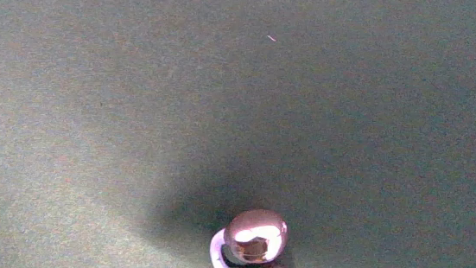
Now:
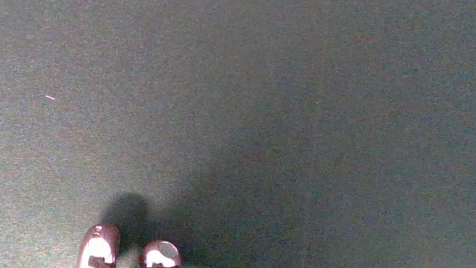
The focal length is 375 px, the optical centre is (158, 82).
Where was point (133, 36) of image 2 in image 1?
[370, 11]
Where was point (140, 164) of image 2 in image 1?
[339, 126]
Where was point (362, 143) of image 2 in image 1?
out of view
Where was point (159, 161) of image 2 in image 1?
[359, 129]
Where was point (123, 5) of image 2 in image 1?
out of view
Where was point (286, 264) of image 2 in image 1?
[452, 260]
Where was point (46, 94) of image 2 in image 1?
[267, 35]
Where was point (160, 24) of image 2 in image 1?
[400, 8]
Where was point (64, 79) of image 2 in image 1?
[290, 26]
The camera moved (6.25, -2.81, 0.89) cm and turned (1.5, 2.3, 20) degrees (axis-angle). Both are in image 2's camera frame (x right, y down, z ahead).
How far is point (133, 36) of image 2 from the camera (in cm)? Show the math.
Match in image 1: (370, 11)
Lens distortion: small
Without the rotation = (370, 11) rotated by (-1.5, -2.3, -20) degrees = (315, -41)
Parallax in x = 315 - 133 = 182 px
Pixels from centre = 315 - 158 = 157 px
Depth = (focal length × move right - pixels from centre × move ahead) / parallax = (375 × 6.25 - 157 × 0.89) / 182 = (2343.75 - 139.73) / 182 = 2204.02 / 182 = 12.1 cm
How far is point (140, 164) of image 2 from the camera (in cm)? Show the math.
Match in image 1: (339, 126)
Lens distortion: small
Without the rotation = (339, 126) rotated by (-1.5, -2.3, -20) degrees = (327, 74)
Parallax in x = 327 - 140 = 187 px
Pixels from centre = 327 - 158 = 169 px
Depth = (focal length × move right - pixels from centre × move ahead) / parallax = (375 × 6.25 - 169 × 0.89) / 187 = (2343.75 - 150.41) / 187 = 2193.34 / 187 = 11.7 cm
